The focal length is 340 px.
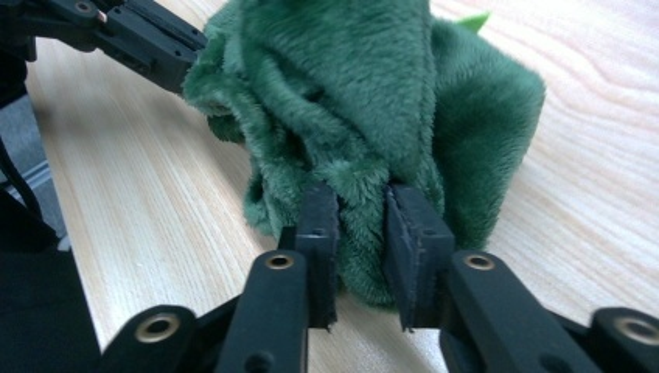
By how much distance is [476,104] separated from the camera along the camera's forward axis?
0.113 meters

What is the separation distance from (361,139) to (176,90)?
114 mm

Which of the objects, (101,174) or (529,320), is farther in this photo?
(101,174)

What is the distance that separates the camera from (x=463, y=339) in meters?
0.061

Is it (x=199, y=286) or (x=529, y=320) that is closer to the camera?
(x=529, y=320)

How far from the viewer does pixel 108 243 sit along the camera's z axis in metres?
0.166

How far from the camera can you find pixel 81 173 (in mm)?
197

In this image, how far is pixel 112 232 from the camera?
0.555 ft

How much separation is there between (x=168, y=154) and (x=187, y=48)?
0.062 meters

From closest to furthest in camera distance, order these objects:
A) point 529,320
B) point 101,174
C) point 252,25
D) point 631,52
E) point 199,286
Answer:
1. point 529,320
2. point 252,25
3. point 199,286
4. point 631,52
5. point 101,174

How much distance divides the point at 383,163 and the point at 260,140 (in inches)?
1.46

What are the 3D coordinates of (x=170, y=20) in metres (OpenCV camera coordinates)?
(-0.074, -0.077, 0.157)

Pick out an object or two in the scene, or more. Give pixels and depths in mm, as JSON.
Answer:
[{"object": "cloth", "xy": [350, 117], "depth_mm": 102}]

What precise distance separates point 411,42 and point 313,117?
0.112ft

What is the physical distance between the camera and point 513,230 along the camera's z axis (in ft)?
0.431

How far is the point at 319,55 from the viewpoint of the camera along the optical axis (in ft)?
0.351

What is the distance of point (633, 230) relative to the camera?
4.84 inches

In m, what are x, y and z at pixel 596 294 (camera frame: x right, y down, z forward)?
(0.091, 0.037, 0.115)
